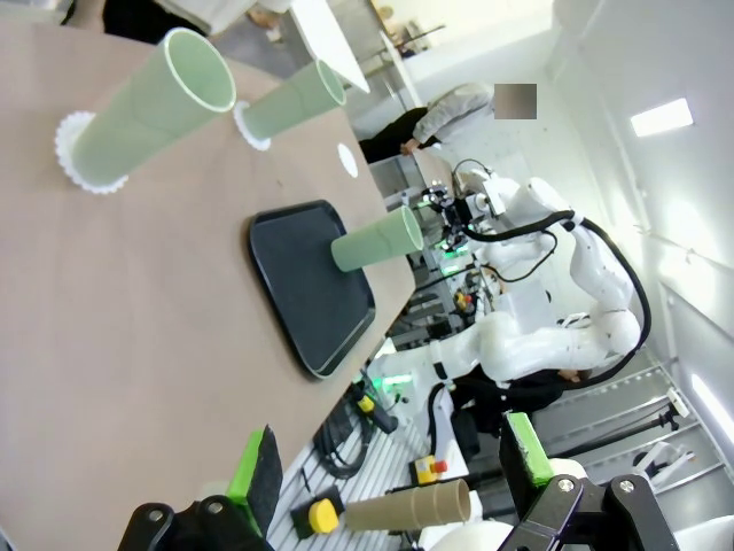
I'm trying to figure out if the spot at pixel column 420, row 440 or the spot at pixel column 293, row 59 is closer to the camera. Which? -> The spot at pixel column 420, row 440.
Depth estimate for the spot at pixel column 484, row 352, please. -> 1.0 m.
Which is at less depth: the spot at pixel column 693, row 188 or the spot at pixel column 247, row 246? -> The spot at pixel column 247, row 246.
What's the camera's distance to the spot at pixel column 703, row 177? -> 2.3 m.
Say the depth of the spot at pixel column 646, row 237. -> 3.6 m.
